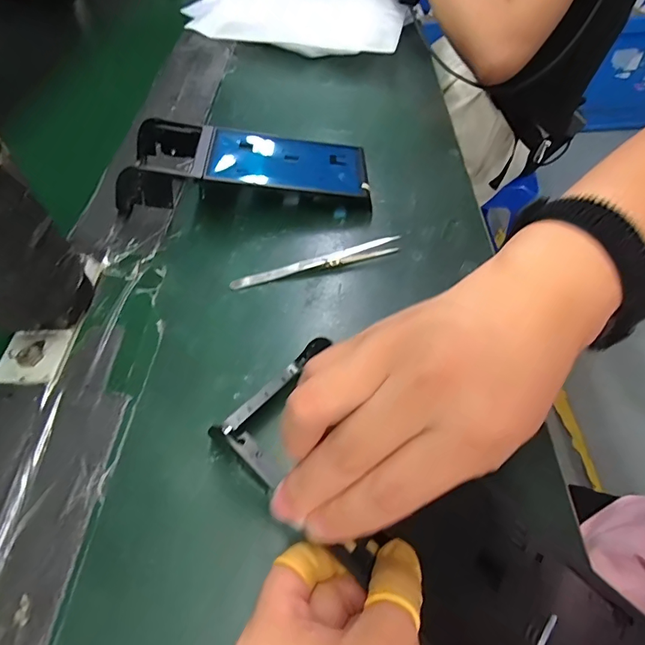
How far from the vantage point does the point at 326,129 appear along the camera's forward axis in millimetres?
468

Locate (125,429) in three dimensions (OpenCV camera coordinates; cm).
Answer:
(-11.5, 6.3, 25.6)

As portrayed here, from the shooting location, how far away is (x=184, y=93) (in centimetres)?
49.7

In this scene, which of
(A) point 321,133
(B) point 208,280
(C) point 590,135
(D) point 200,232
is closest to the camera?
(B) point 208,280

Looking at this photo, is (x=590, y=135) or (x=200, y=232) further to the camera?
(x=590, y=135)

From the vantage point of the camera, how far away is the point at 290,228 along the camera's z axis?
1.189ft

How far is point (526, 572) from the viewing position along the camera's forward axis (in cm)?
20.3

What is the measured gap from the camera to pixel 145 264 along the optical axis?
33.7 centimetres

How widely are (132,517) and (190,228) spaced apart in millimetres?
224

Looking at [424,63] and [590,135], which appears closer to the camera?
[424,63]

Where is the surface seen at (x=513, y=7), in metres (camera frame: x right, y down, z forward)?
(0.203, -0.335, 0.465)

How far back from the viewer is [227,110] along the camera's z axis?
19.10 inches

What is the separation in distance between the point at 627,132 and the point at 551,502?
224.3 centimetres

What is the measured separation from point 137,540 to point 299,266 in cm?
20.3

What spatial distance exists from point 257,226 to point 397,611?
0.290 metres

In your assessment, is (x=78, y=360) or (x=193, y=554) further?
(x=78, y=360)

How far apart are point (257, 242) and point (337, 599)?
253 millimetres

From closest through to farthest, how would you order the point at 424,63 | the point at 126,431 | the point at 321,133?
the point at 126,431 < the point at 321,133 < the point at 424,63

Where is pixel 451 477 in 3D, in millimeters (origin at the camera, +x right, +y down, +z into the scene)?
(41, 49, 138)

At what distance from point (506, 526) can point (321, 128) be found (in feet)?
1.345

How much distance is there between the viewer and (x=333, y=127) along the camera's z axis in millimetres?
471

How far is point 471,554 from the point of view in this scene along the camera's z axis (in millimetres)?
209

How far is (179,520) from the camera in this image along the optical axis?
0.750ft
